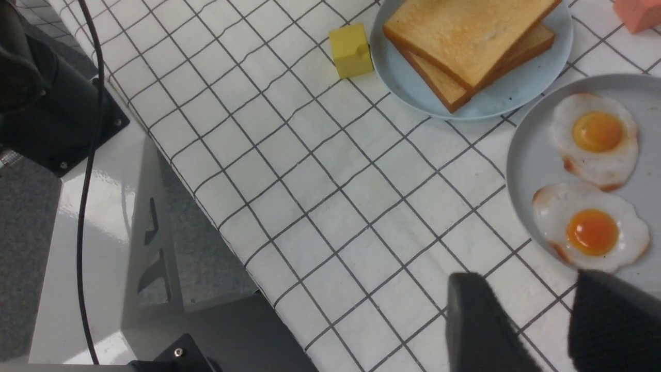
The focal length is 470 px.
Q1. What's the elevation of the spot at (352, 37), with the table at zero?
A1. About 3.4 centimetres.

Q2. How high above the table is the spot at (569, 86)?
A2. About 1.8 centimetres.

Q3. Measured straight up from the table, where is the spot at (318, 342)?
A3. About 0.0 centimetres.

